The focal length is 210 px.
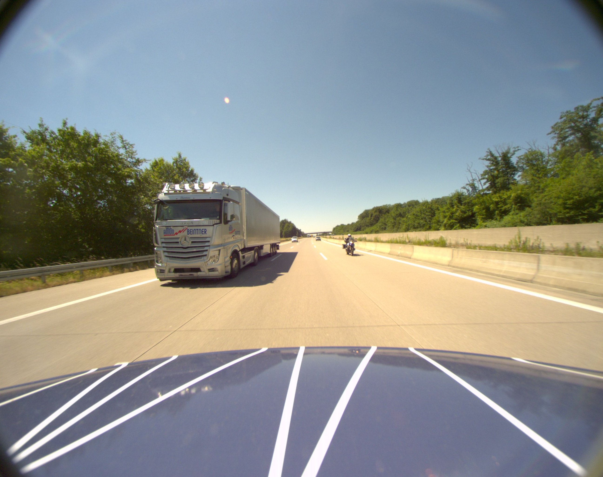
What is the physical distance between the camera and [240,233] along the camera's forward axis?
30.5 ft

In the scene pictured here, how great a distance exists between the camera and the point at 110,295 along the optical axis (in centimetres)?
683

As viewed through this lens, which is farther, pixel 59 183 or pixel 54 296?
pixel 59 183

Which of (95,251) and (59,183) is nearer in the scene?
(59,183)

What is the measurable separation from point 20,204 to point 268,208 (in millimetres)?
12452

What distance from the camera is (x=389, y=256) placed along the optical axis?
52.3 ft

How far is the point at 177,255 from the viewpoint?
7277 millimetres

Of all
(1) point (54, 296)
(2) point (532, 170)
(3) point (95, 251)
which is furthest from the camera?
(2) point (532, 170)

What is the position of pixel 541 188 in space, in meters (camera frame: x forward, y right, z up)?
(33.81, 38.16, 8.38)

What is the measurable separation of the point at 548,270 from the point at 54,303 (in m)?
14.0

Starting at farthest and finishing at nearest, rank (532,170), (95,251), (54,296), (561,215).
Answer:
(532,170) > (561,215) > (95,251) > (54,296)

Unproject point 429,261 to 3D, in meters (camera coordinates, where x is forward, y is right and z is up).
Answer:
(11.19, 6.68, -1.09)

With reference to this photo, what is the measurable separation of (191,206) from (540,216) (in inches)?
1556

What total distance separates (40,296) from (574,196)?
142ft

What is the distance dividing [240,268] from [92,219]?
1272 cm

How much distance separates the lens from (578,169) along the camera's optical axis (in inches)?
1142

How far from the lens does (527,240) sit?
8.46m

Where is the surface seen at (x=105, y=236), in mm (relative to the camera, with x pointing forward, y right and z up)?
(14620, -13651, 309)

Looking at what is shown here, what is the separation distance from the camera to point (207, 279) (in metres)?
7.28

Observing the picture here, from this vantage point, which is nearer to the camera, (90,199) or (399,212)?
(90,199)

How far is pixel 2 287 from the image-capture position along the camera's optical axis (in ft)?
23.9

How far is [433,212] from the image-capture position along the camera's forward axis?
53.4m

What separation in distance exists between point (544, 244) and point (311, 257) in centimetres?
1230
